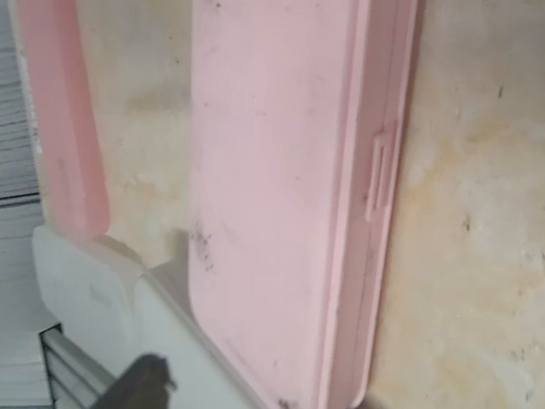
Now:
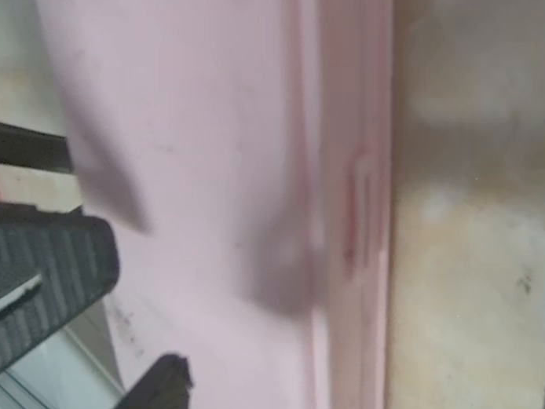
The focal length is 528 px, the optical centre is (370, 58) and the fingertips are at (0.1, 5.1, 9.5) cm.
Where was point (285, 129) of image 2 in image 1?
[339, 102]
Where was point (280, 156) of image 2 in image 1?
[334, 119]
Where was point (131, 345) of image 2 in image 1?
[204, 262]
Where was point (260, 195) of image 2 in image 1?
[316, 144]
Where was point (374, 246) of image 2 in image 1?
[381, 200]
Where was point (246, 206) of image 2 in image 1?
[306, 151]
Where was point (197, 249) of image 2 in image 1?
[269, 182]
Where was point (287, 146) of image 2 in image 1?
[339, 113]
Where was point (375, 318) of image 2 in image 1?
[377, 254]
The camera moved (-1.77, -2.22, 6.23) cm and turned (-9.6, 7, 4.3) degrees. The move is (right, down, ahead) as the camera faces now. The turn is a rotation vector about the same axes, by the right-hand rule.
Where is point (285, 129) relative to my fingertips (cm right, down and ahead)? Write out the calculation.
Same point in image 1: (339, 102)
Lens distortion: small
With the camera's turn undone = (339, 102) rotated by (9.6, -7, -4.3) degrees = (274, 18)
Shift in y = 18 - 129 = -111 px
Pixels from centre = 18 - 58 = -40 px
Depth = (focal length * move down - pixels from centre * move ahead) / shift = (528 * (-2.22) - (-40) * 6.23) / (-111) = (-1172.16 - (-249.2)) / (-111) = -922.96 / (-111) = 8.3 cm
Right of the camera = (x - centre x) * depth / focal length = (285 - 370) * 8.3 / 528 = -1.3 cm
Down from the camera = (y - centre y) * depth / focal length = (129 - 58) * 8.3 / 528 = 1.1 cm
From the fingertips = (right, down, depth) - fingertips = (-1.3, 1.1, 8.3) - (0.1, 5.1, 9.5) = (-1.4, -4.0, -1.2) cm
Would closing now pinch that exact spot? no
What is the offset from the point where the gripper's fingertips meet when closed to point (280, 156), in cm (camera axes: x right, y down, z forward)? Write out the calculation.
Same point in image 1: (334, 119)
Lens distortion: small
With the camera's turn undone = (334, 119) rotated by (9.6, -7, -4.3) degrees = (270, 35)
Shift in y = 35 - 156 = -121 px
Pixels from centre = 35 - 58 = -23 px
Depth = (focal length * move down - pixels from centre * move ahead) / shift = (528 * (-2.22) - (-23) * 6.23) / (-121) = (-1172.16 - (-143.29)) / (-121) = -1028.87 / (-121) = 8.5 cm
Right of the camera = (x - centre x) * depth / focal length = (280 - 370) * 8.5 / 528 = -1.4 cm
Down from the camera = (y - centre y) * depth / focal length = (156 - 58) * 8.5 / 528 = 1.6 cm
From the fingertips = (right, down, depth) - fingertips = (-1.4, 1.6, 8.5) - (0.1, 5.1, 9.5) = (-1.5, -3.5, -1.0) cm
Would closing now pinch that exact spot? no
